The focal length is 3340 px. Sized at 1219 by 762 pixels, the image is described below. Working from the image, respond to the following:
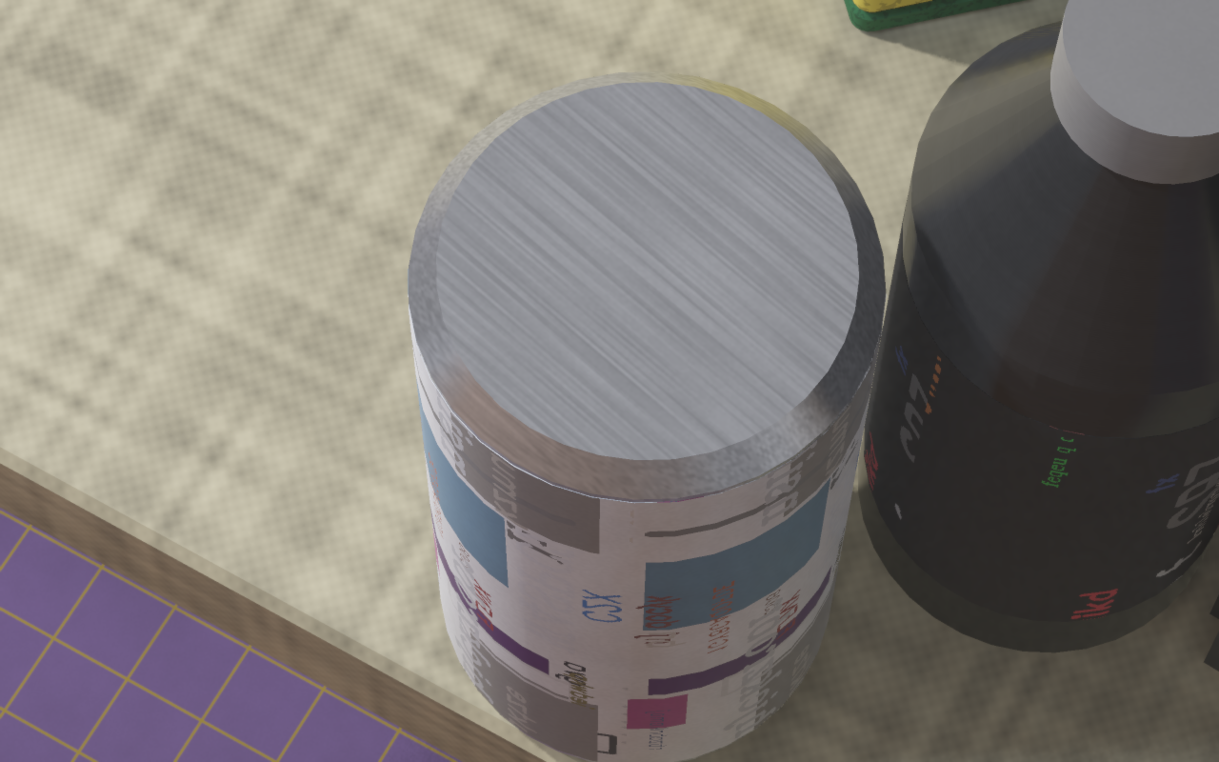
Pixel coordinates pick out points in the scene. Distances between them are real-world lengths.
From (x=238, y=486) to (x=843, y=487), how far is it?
0.13 meters

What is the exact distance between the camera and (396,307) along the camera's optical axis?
59.1 cm

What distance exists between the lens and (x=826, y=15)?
61.6 cm

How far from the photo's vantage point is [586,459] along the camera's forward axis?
44.7 cm

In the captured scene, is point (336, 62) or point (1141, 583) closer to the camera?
point (1141, 583)

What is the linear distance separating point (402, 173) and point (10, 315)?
2.91 inches

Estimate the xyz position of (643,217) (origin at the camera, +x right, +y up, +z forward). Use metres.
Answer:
(0.005, 0.023, 0.461)

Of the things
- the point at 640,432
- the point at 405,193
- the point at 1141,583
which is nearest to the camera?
the point at 640,432

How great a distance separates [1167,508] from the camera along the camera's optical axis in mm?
512

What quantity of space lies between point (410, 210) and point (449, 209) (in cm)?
13.8

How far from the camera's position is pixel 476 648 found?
53.6cm

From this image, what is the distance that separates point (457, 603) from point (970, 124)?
118 millimetres

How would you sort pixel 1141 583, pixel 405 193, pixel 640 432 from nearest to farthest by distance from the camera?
pixel 640 432, pixel 1141 583, pixel 405 193

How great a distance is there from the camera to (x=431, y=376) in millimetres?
455

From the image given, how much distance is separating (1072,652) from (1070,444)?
8.7cm

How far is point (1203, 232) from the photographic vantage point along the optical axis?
1.493ft

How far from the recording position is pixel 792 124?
0.47m

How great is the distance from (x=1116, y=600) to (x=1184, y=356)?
0.09m

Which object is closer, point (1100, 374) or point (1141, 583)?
point (1100, 374)

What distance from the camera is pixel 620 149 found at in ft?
1.53

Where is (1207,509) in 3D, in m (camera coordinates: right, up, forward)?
(0.094, -0.020, 0.526)

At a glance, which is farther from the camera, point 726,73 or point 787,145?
point 726,73

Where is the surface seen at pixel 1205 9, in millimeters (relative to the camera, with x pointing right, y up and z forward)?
(79, 49, 442)
